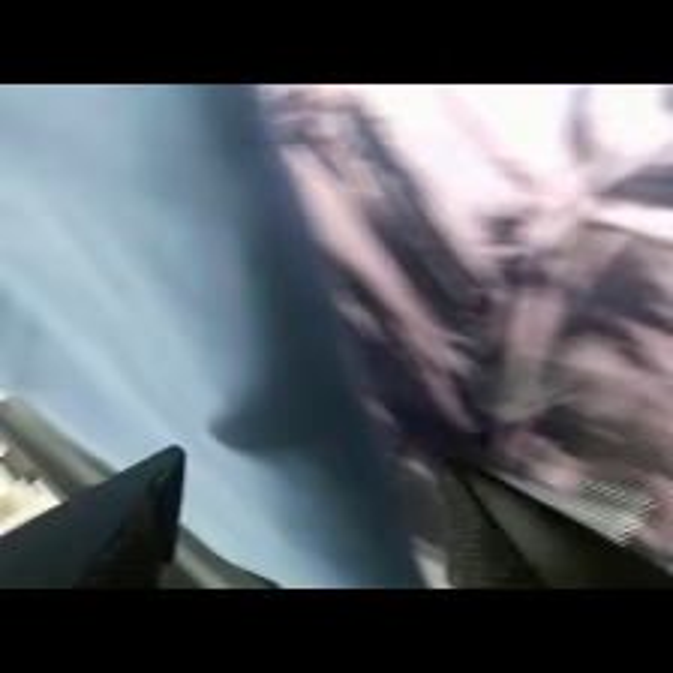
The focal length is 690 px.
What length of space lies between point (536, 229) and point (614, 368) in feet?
0.10

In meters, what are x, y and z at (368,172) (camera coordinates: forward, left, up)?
(0.145, -0.016, 0.042)

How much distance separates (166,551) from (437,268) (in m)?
0.10

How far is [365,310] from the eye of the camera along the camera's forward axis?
0.17 metres

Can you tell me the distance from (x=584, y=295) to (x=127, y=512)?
0.10 metres

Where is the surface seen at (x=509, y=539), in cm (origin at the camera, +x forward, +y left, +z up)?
(14.5, -4.6, -3.5)

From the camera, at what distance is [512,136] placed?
116 millimetres

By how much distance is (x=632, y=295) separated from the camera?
0.11 m

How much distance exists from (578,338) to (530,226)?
2.3 cm

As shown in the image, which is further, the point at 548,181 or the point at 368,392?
the point at 368,392

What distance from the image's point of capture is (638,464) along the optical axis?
5.17 inches

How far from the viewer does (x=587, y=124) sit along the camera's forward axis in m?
0.10

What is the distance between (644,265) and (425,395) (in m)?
0.07

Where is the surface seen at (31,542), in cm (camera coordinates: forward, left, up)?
(12.9, 4.9, -3.2)

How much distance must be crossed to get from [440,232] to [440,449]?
63 mm

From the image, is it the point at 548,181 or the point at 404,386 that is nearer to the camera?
the point at 548,181

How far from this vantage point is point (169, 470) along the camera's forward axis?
175 mm

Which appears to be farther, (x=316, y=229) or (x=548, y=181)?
(x=316, y=229)

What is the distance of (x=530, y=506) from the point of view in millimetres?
154

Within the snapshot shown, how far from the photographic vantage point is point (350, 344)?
0.18 m

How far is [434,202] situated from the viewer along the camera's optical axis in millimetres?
136
